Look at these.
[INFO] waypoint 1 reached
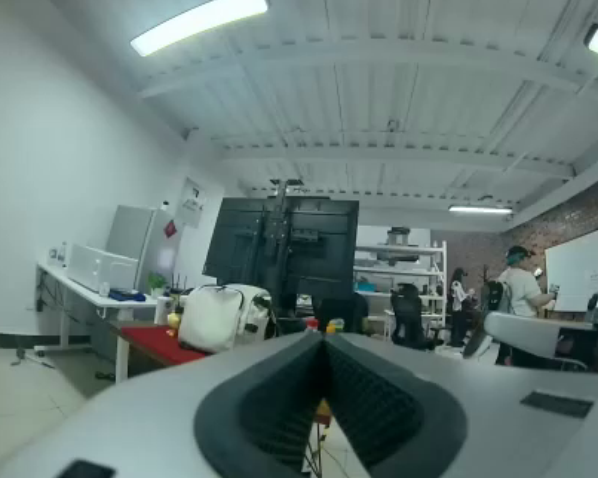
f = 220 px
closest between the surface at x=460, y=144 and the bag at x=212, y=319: The bag at x=212, y=319
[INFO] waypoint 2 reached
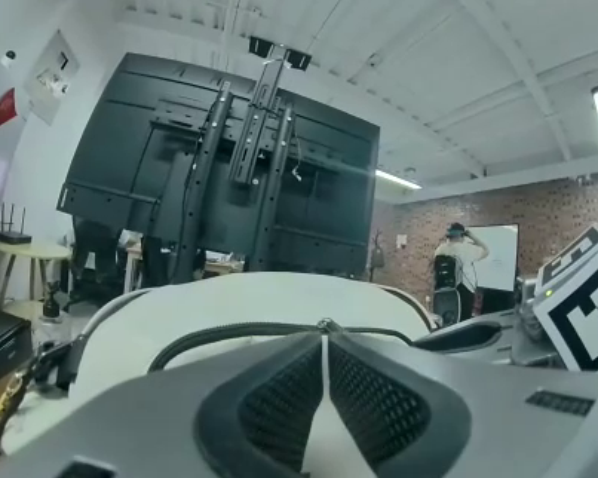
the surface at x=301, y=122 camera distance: 0.83 meters
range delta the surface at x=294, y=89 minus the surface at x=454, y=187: -1.29 meters
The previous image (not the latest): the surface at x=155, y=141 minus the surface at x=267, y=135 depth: -0.56 meters
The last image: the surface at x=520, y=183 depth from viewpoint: 2.55 meters
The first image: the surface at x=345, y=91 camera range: 2.00 meters
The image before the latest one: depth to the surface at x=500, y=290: 1.46 meters
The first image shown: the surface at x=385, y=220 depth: 4.55 meters
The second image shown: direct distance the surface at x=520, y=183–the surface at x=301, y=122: 3.96 meters
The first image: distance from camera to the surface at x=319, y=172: 3.83 meters
